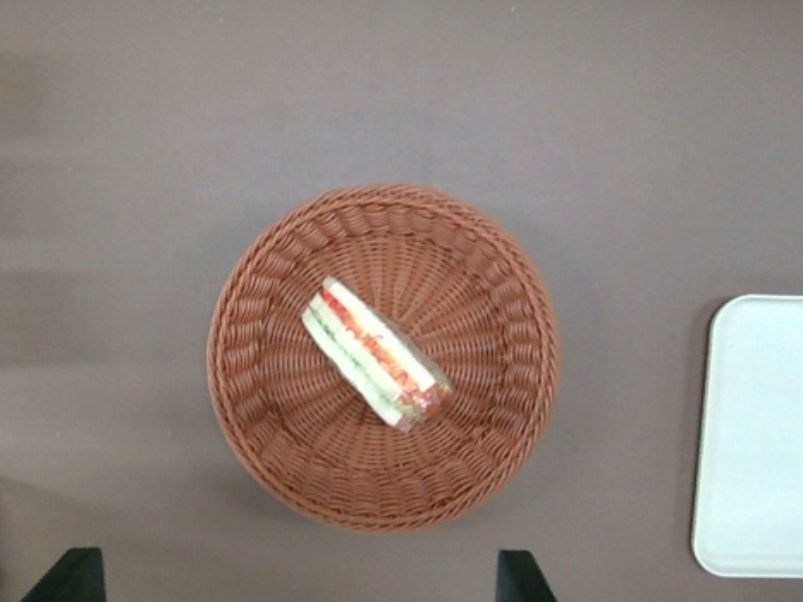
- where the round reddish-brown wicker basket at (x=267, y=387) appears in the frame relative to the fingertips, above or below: Above
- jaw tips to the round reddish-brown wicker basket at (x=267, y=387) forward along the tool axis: 43 cm
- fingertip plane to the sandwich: 35 cm
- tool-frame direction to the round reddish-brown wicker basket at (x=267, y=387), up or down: Down
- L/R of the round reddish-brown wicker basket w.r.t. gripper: Left
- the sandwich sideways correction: 3 cm to the right
